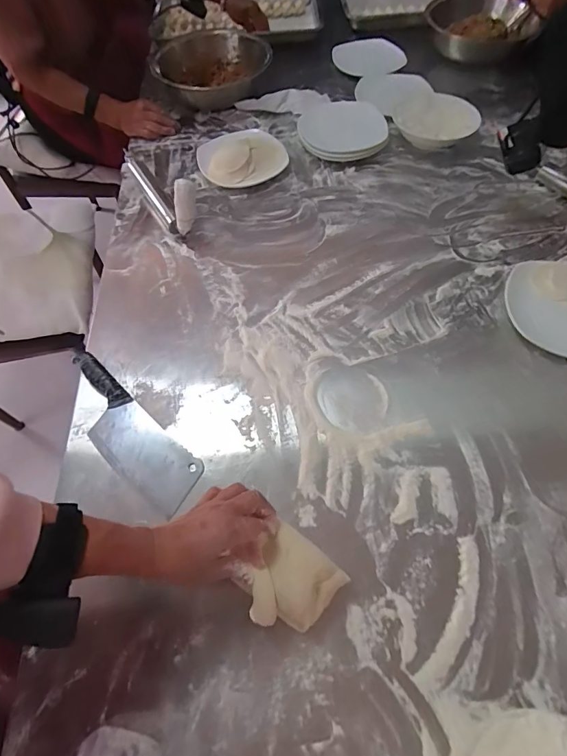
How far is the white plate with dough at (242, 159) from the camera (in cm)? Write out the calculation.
Edge pixels: (198, 168), (286, 149)
Real span ≈ 19.4 cm
Span in pixels = √((286 − 198)² + (168 − 149)²) = 90 px
Focal length ≈ 400 px
Depth = focal length × real span ÷ span in pixels = 400 × 19.4 ÷ 90 = 86.2 cm
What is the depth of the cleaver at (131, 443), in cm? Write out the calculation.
Edge pixels: (74, 352), (201, 476)
Real span ≈ 25.2 cm
Span in pixels = √((201 − 74)² + (476 − 352)²) = 177 px
Depth = focal length × real span ÷ span in pixels = 400 × 25.2 ÷ 177 = 56.9 cm
